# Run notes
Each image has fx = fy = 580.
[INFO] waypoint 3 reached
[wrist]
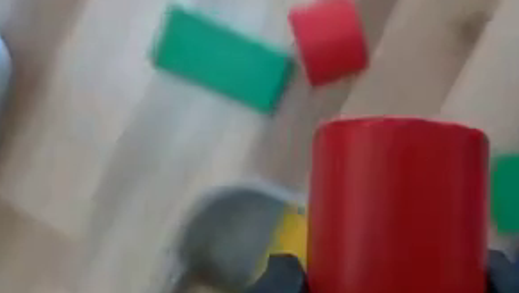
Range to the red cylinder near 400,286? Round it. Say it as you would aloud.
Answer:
eight centimetres
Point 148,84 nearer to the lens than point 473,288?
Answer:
no
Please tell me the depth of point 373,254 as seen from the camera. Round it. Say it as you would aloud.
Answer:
eight centimetres
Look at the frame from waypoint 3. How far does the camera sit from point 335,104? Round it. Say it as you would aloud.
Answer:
twenty-eight centimetres
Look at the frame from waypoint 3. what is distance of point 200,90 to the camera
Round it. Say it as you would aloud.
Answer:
twenty-nine centimetres
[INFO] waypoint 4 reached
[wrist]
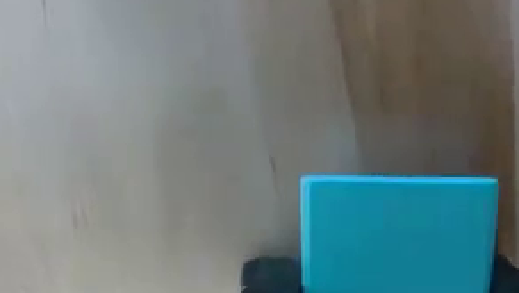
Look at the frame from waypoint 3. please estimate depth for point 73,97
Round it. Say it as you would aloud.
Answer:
twenty-nine centimetres
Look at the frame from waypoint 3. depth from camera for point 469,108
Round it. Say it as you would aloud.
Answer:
twenty-eight centimetres
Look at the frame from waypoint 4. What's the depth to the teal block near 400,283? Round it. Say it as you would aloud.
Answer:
eight centimetres
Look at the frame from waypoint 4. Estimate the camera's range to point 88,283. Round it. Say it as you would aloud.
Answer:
eleven centimetres
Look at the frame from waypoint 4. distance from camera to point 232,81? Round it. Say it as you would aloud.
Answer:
ten centimetres
